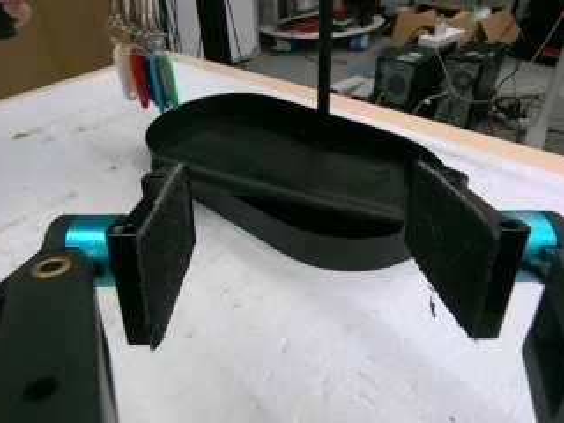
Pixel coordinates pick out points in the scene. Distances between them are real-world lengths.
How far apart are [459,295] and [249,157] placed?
0.31m

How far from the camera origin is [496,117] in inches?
68.68

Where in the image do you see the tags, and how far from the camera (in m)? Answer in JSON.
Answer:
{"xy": [145, 74], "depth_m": 0.313}

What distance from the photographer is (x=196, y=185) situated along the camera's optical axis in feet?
0.95

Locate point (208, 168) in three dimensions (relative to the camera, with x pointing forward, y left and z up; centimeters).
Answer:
(28.2, 5.4, 3.2)

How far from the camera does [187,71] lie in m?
0.61

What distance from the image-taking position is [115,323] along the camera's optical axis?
231mm

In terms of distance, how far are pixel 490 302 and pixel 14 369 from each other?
0.08m

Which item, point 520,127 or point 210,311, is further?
point 520,127

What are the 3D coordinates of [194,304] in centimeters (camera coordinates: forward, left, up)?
(24.2, 5.6, -5.9)

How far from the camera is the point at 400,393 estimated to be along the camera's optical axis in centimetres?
19.3

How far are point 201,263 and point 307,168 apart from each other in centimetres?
14.3

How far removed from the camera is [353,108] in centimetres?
50.2

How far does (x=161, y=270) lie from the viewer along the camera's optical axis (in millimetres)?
82

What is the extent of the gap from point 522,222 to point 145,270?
0.244 feet

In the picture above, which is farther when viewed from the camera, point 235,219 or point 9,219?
point 9,219

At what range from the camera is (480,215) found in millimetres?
80

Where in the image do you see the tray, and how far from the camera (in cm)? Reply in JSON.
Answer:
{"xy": [284, 233], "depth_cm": 25.9}

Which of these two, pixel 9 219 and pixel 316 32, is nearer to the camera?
pixel 9 219
